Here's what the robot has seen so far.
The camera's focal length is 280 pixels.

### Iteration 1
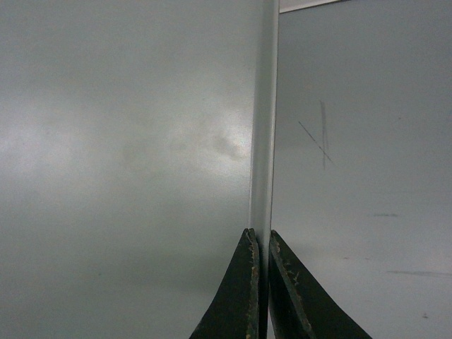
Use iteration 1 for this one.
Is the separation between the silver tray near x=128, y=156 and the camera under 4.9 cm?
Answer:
Nope
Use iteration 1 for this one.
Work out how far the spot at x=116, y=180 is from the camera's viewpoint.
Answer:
Its depth is about 12.1 cm.

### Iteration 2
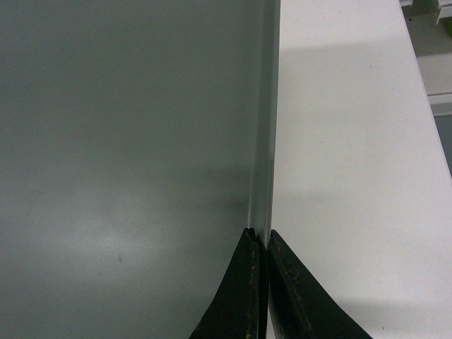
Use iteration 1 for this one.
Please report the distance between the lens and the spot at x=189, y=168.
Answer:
Looks like 11.8 cm.
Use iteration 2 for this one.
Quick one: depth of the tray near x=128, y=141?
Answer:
It's about 12.5 cm away.
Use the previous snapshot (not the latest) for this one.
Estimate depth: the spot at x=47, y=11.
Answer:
It's roughly 15.4 cm from the lens.
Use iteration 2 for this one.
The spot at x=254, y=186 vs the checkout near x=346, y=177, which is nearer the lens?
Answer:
Should be the spot at x=254, y=186.
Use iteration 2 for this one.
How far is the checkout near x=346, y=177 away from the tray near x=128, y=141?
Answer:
Straight line: 17.9 cm.
